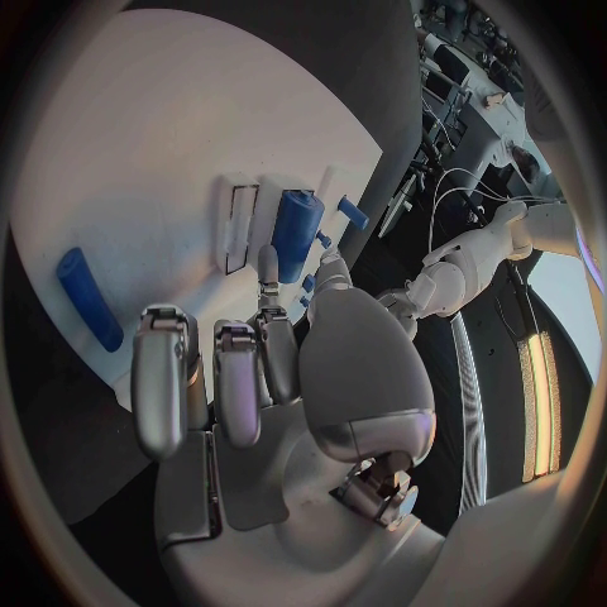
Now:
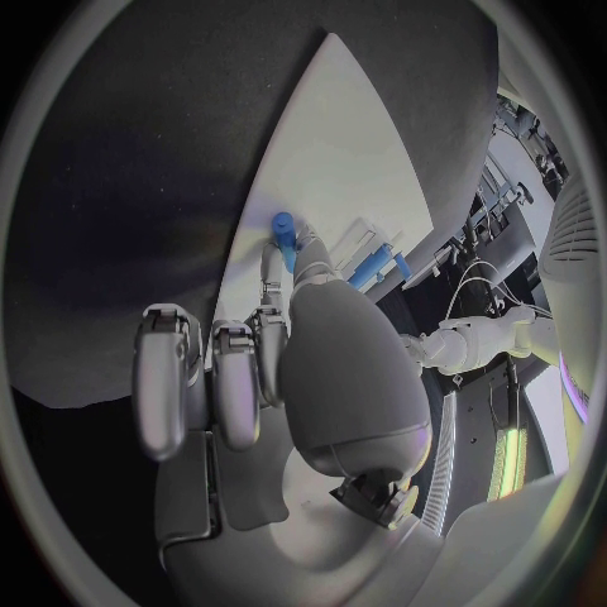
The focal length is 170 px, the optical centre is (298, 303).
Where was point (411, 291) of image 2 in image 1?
[388, 235]
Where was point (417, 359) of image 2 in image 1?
[409, 313]
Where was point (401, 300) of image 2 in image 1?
[381, 248]
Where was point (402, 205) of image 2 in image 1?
[301, 123]
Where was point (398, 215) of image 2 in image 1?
[305, 142]
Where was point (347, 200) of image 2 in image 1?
[160, 171]
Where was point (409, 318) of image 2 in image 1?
[394, 262]
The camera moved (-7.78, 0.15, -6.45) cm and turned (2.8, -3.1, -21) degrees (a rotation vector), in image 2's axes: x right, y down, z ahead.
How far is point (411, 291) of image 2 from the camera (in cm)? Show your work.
In image 1: (388, 235)
Lens distortion: too large to triangulate
Estimated depth ≈ 228.8 cm
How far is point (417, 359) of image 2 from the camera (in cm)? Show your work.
In image 1: (409, 313)
Lens distortion: too large to triangulate
Estimated depth ≈ 34.9 cm
